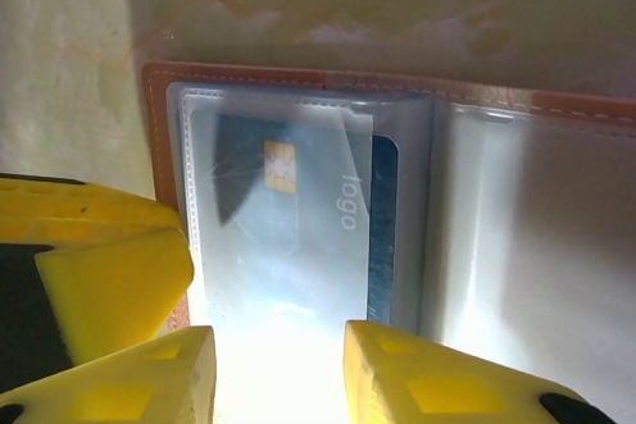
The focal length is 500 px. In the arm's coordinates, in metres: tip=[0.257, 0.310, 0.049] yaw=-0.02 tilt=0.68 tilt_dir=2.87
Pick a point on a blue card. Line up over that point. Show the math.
Blue card: at (382, 228)
Spot straight below the gripper: (335, 299)
Offset right in the picture ~ 0.011 m
Offset up in the picture ~ 0.019 m
Picture right, in the arm's axes = (cos(yaw), sin(yaw)) = (cos(-0.02), sin(-0.02)) = (1.000, -0.020)
Picture up, in the arm's axes = (-sin(yaw), cos(yaw)) = (0.020, 1.000)
Move = offset right * picture right + offset up * picture up = 0.011 * (1.000, -0.020) + 0.019 * (0.020, 1.000) = (0.011, 0.019) m
Target = tip + move = (0.257, 0.310) + (0.011, 0.019) = (0.268, 0.329) m
Distance to move = sqrt(0.011**2 + 0.019**2) = 0.022 m
Lined up already (within 0.02 m)? 0.022 >= 0.02, so no
